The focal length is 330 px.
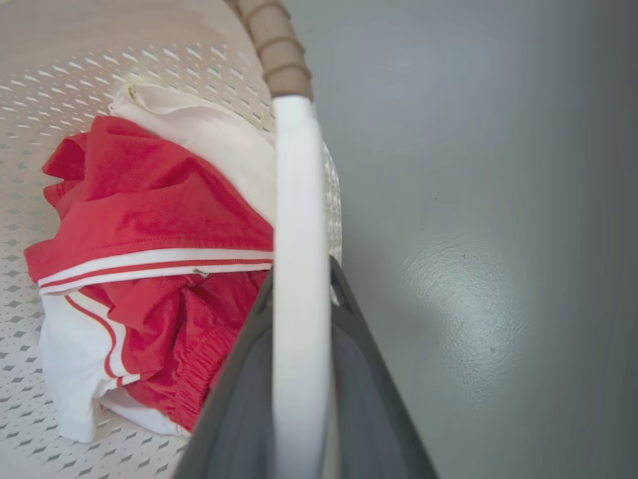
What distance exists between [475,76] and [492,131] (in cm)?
5.0

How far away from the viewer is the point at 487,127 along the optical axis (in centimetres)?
26.5

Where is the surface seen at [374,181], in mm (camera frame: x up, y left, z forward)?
(48, -46, 278)

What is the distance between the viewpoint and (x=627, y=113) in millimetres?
240

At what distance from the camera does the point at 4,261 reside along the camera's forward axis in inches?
8.21

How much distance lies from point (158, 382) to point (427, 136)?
0.266 metres

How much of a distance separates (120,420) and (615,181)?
36.7 centimetres

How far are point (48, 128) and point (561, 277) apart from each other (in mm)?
374

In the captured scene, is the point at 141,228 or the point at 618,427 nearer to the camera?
the point at 141,228

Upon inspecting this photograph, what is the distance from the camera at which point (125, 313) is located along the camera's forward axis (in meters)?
0.173

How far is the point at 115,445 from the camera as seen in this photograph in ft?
0.582

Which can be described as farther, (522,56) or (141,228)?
(522,56)

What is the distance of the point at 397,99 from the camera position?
0.285 m

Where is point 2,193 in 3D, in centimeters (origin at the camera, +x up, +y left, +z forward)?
(3.2, 22.4, 20.5)

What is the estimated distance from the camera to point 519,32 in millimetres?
266

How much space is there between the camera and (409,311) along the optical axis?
0.849ft

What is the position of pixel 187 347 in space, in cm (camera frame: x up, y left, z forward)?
(-6.3, 7.6, 18.1)

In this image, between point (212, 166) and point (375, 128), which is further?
point (375, 128)

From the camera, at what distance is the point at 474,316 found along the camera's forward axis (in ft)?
0.820

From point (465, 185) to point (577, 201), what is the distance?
0.074 metres

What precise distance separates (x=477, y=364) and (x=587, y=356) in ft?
0.229
